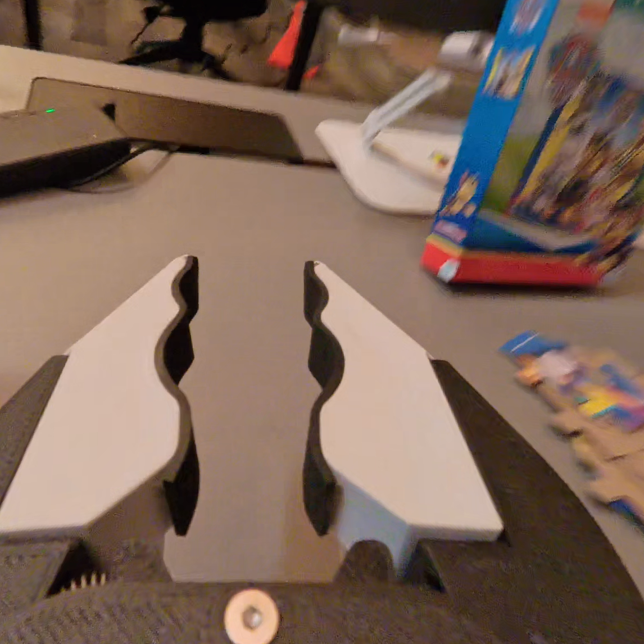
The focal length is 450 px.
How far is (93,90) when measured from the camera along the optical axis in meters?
0.41

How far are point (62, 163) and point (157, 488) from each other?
0.30 meters

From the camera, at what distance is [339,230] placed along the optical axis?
0.38 metres

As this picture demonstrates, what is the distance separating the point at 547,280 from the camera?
1.322 feet

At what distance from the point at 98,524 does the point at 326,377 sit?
6.0 centimetres

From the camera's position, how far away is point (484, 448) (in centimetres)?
8.0

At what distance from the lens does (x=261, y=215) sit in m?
0.36

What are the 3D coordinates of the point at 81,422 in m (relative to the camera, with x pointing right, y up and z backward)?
(-0.042, -0.018, -0.074)

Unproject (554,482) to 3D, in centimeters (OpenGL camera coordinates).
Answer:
(3.5, -2.5, -7.6)

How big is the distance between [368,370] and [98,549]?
57 millimetres

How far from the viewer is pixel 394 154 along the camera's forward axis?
1.623 ft

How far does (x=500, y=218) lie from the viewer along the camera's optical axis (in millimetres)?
347

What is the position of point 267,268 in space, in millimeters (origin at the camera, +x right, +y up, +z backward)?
(-41, 39, -318)

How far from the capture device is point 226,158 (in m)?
0.42

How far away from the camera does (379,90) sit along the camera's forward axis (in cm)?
285.5
